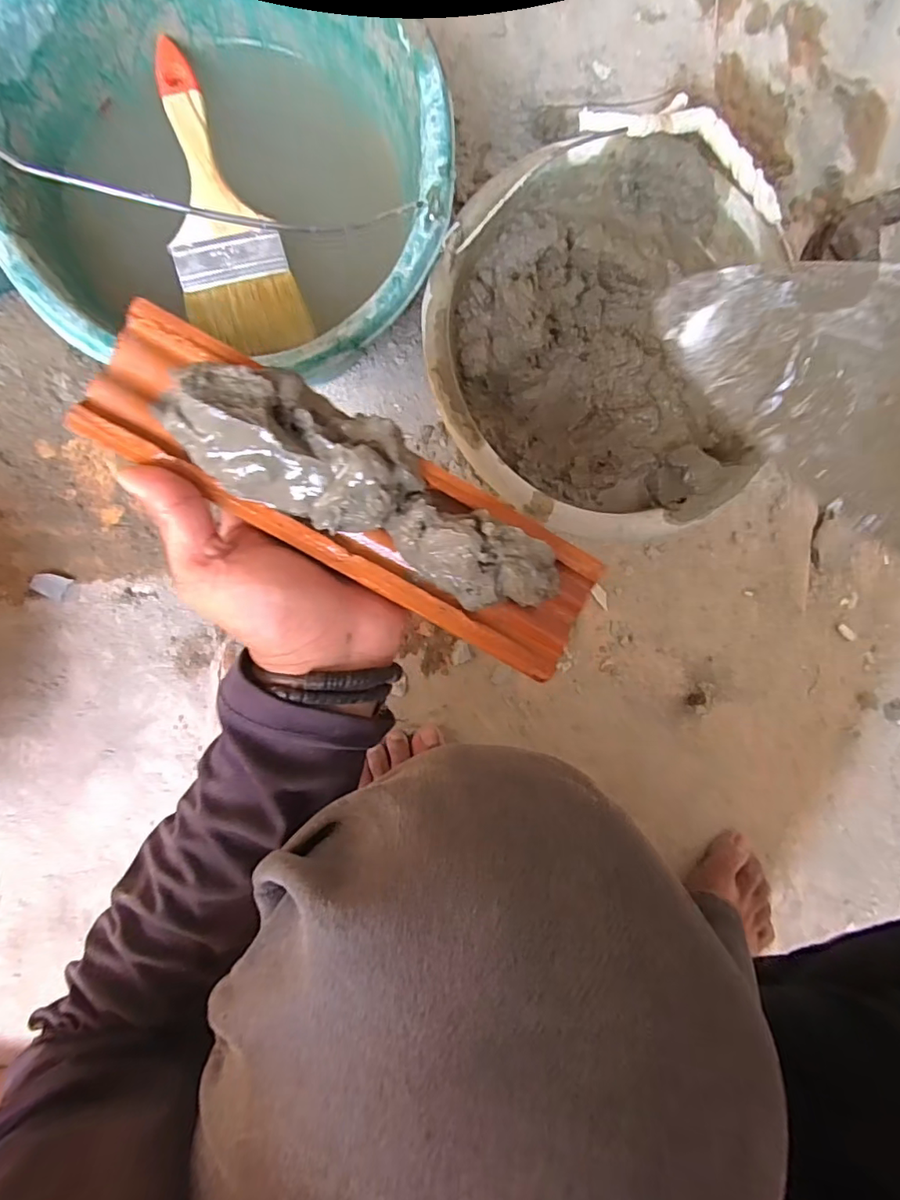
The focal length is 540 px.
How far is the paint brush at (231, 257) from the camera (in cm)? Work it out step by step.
Opposite edges: (159, 36), (280, 353)
Real size parallel to the image plane ≈ 22.4 cm
Size in pixels = sqrt((280 - 159)^2 + (353 - 36)^2) = 339 px
Distance from the camera = focal length * real size / size in pixels = 540 * 22.4 / 339 = 35.7 cm
